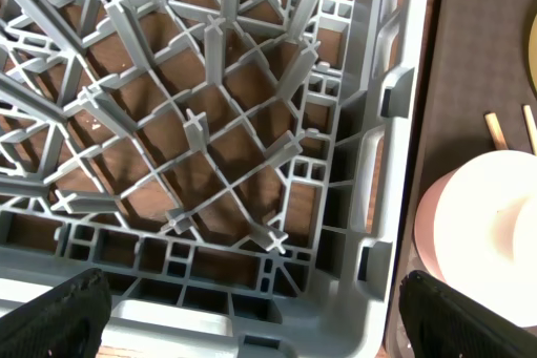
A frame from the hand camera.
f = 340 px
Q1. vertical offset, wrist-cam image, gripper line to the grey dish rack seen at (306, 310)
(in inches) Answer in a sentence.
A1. Offset is 4.3 in down.

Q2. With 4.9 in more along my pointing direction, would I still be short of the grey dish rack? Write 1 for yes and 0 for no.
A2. 0

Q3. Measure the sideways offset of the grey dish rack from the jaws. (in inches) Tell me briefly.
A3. Roughly 1.4 in right for the grey dish rack.

